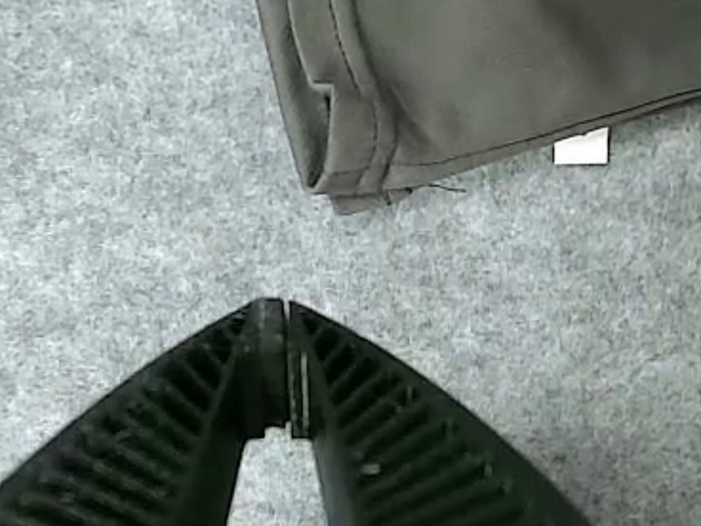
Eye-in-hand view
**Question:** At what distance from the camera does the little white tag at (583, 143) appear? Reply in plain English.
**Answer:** The camera sees the little white tag at (583, 143) at a depth of 22.4 centimeters.

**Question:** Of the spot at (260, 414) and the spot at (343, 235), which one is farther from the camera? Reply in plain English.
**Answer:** Between the spot at (343, 235) and the spot at (260, 414), the object deeper in the scene is the spot at (343, 235).

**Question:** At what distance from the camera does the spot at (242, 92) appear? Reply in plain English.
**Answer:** The camera is separated from the spot at (242, 92) by 22.0 centimeters.

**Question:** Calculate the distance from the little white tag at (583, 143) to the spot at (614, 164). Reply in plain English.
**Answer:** Going straight from the little white tag at (583, 143) to the spot at (614, 164) covers 1.0 centimeters.

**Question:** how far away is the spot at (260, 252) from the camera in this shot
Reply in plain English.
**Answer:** From the lens, the spot at (260, 252) is about 23.0 centimeters away.

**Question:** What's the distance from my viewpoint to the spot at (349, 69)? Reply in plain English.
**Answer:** Measured from the camera, the spot at (349, 69) is 21.7 centimeters away.

